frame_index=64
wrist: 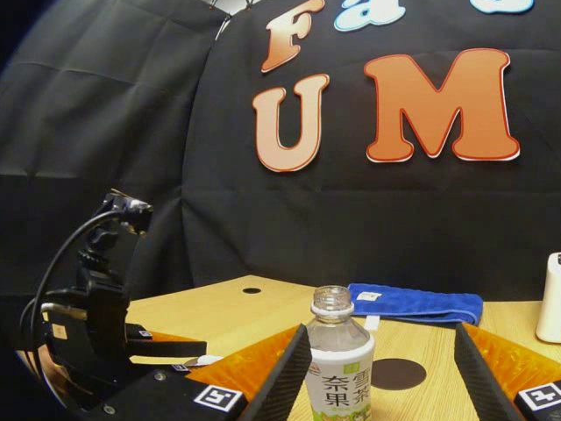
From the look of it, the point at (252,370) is 0.105 m from the camera.
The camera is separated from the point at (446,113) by 0.473 m.
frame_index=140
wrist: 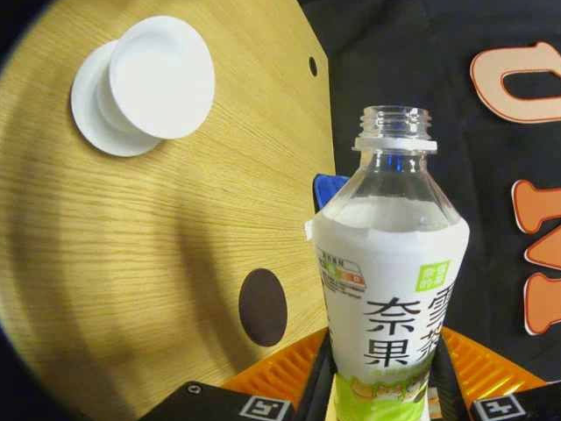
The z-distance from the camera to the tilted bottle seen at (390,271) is 0.073 m.
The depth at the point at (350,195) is 0.088 m.
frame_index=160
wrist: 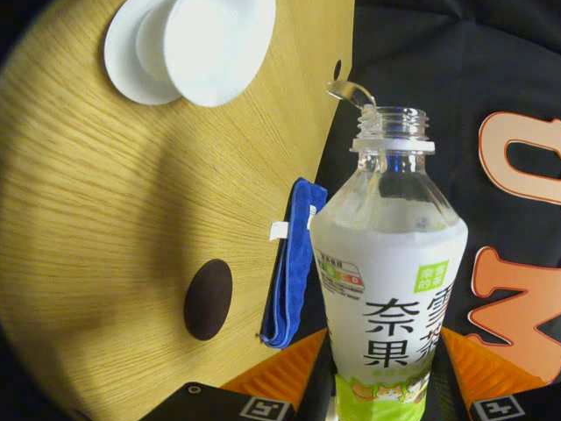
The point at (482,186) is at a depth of 0.463 m.
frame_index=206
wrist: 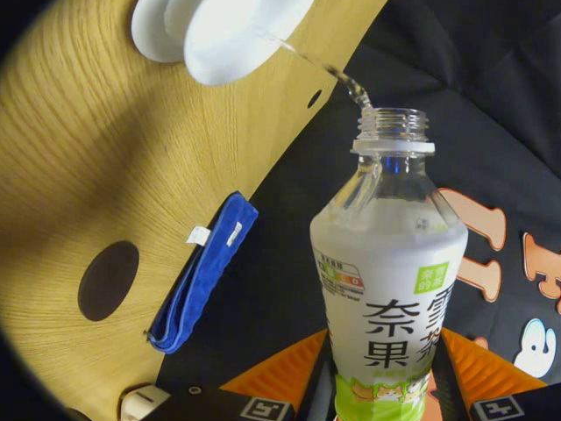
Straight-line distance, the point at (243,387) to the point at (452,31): 1.051 m.
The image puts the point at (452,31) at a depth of 0.611 m.
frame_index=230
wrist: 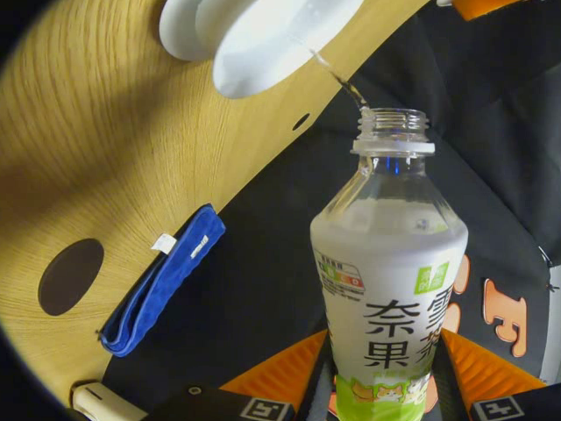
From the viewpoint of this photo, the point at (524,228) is 0.866 m away.
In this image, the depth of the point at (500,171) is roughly 0.825 m.
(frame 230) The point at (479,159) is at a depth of 0.849 m.
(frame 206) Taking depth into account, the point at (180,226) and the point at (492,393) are 0.321 m apart.
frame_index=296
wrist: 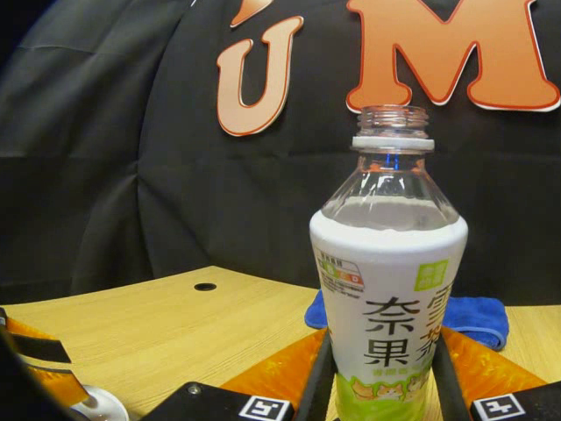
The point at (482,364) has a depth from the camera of 0.078 m.
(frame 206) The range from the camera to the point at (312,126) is 0.661 m.
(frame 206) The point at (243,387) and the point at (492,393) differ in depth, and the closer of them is the point at (492,393).
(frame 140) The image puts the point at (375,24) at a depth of 0.626 m.
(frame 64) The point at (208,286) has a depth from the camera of 0.789 m.
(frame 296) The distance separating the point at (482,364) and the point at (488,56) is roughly 0.428 m.
